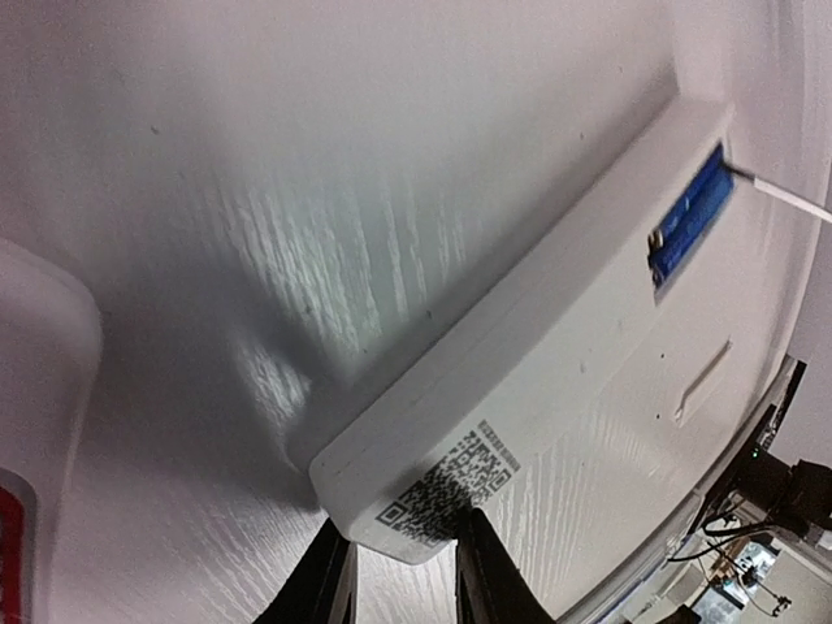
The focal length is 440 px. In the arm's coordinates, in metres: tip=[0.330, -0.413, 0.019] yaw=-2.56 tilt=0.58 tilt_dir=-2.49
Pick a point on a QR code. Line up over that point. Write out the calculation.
QR code: pixel (477, 467)
Going straight down, the gripper lands at: (402, 533)
Gap right in the image ≈ 0.011 m
Gap up in the image ≈ 0.024 m
Image right, in the arm's axes = (cos(yaw), sin(yaw)) = (cos(-2.56), sin(-2.56)) = (-0.836, -0.549)
Image up, in the arm's axes = (-sin(yaw), cos(yaw)) = (0.549, -0.836)
Move = gap right × image right + gap up × image up = 0.011 × (-0.836, -0.549) + 0.024 × (0.549, -0.836) = (0.004, -0.026) m
New position = tip + move = (0.330, -0.413) + (0.004, -0.026) = (0.334, -0.439) m
Distance to move = √(0.004² + (-0.026)²) = 0.026 m
Lined up to begin with (within 0.02 m)? 0.026 ≥ 0.02, so no
